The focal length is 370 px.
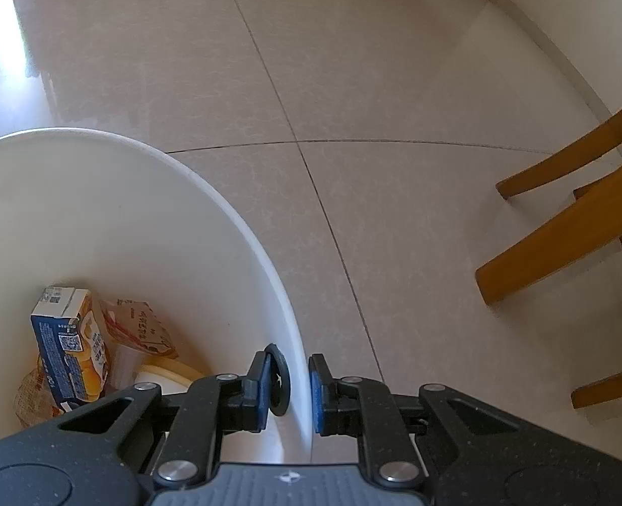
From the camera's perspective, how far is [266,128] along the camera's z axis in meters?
0.550

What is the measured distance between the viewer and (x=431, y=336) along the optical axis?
47.2 cm

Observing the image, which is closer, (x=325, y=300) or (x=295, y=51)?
(x=325, y=300)

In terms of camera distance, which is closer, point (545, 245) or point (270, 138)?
point (545, 245)

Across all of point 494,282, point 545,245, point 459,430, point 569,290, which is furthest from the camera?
point 569,290

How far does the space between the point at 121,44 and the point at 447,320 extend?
733 millimetres

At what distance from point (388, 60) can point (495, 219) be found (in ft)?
1.411

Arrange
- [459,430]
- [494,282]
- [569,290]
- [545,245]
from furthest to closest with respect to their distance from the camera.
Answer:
[569,290] → [494,282] → [545,245] → [459,430]

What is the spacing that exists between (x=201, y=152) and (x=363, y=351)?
347 mm

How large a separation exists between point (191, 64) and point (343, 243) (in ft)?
1.353

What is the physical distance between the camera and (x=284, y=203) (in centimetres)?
49.8

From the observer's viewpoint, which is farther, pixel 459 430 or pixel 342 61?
pixel 342 61

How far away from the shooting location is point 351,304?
460 millimetres

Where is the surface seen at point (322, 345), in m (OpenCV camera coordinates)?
(0.013, 0.108, 0.425)

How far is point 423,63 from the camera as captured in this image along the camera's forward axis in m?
0.800

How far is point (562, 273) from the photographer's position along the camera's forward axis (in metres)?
0.609

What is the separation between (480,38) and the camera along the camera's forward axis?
3.449 feet

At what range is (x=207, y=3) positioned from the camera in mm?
669

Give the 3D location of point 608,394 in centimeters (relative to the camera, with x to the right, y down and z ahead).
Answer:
(49.5, 22.4, 42.9)

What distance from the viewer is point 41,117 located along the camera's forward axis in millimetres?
439

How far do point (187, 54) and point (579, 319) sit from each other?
0.895 m

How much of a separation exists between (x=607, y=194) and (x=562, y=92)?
1229mm

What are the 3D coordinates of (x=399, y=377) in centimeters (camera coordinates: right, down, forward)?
(11.1, 15.4, 43.5)
